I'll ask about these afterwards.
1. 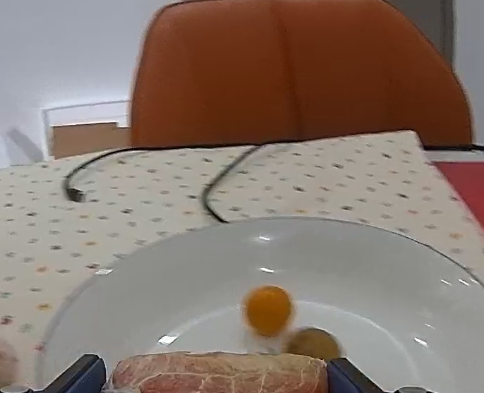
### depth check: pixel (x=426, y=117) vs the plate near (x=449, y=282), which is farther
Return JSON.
{"answer": "pixel (x=426, y=117)"}

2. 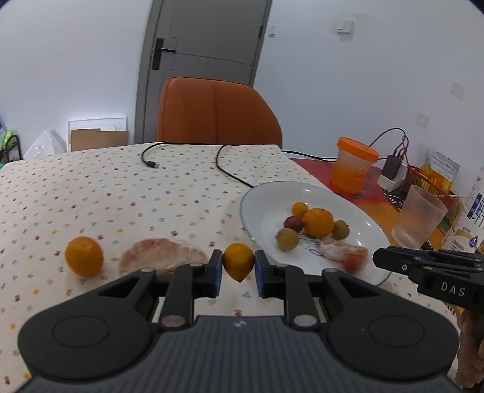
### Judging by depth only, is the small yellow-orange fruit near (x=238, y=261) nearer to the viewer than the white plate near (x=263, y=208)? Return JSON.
{"answer": true}

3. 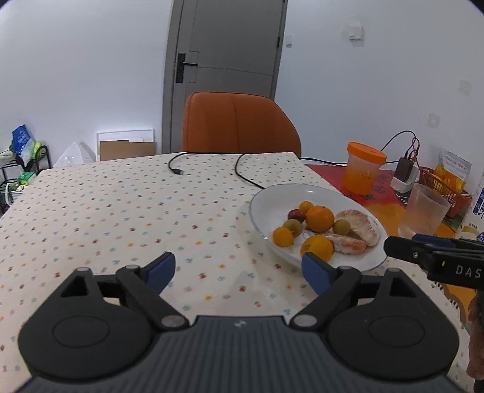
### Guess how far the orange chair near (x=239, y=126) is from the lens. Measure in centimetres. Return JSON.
{"answer_cm": 75.1}

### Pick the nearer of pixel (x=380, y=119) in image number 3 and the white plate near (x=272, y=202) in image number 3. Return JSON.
{"answer": "white plate near (x=272, y=202) in image number 3"}

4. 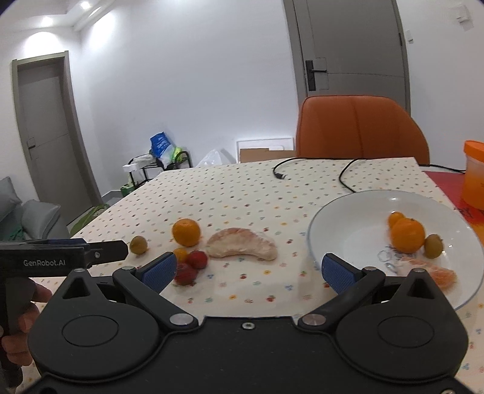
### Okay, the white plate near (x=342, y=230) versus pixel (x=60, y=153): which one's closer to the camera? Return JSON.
{"answer": "white plate near (x=342, y=230)"}

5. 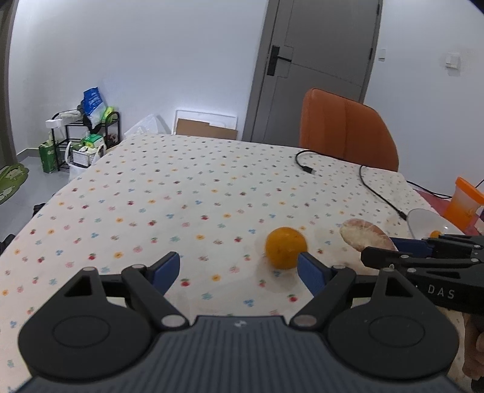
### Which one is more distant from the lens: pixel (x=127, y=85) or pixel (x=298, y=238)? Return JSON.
{"answer": "pixel (x=127, y=85)"}

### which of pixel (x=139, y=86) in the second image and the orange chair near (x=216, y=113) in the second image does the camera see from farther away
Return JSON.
{"answer": "pixel (x=139, y=86) in the second image"}

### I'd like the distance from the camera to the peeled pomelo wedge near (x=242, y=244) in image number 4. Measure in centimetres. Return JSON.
{"answer_cm": 26.6}

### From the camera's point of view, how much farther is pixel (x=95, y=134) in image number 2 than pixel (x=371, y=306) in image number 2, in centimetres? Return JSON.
{"answer_cm": 122.3}

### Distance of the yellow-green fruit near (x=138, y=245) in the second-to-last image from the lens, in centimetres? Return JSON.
{"answer_cm": 28.2}

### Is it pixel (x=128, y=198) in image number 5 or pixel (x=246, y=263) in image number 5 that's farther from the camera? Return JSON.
{"answer": "pixel (x=128, y=198) in image number 5"}

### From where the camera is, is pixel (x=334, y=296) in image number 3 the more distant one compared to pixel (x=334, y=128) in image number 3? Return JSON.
{"answer": false}

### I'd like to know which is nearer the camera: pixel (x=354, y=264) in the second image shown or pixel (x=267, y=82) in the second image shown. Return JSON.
{"answer": "pixel (x=354, y=264) in the second image shown"}

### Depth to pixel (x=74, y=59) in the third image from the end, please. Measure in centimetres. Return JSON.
{"answer_cm": 104.9}

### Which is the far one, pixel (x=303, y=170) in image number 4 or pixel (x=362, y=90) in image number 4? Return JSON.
{"answer": "pixel (x=362, y=90) in image number 4"}

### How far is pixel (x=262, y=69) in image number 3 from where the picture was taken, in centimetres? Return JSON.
{"answer_cm": 157.2}

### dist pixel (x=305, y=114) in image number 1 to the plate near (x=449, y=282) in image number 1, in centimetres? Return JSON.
{"answer_cm": 49.8}

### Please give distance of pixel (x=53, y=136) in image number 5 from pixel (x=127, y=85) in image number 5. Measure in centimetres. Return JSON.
{"answer_cm": 79.6}

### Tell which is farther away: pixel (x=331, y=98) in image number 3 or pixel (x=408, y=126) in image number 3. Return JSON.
{"answer": "pixel (x=331, y=98) in image number 3"}

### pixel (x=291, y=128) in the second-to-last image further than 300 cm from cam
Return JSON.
{"answer": false}

